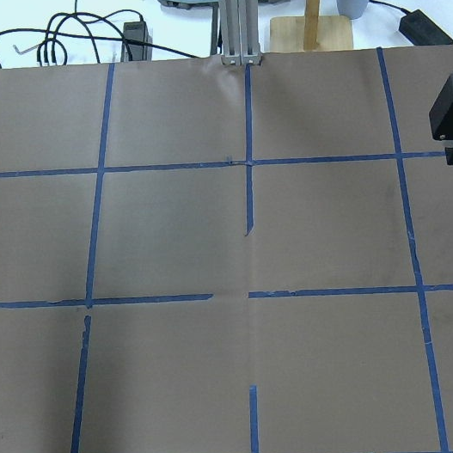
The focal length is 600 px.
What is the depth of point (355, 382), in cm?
82.4
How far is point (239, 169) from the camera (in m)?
0.98
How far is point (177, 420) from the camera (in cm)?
81.0
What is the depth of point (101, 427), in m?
0.81
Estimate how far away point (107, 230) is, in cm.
94.7
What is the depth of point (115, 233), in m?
0.94
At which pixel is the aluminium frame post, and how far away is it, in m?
(240, 40), 1.018 m
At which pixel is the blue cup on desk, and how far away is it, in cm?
(352, 7), 117.9 cm
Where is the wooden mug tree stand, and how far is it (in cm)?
(311, 32), 114.9 cm
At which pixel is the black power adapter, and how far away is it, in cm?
(415, 26), 116.0 cm
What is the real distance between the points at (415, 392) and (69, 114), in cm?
73.5
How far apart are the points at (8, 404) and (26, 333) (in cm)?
10.7
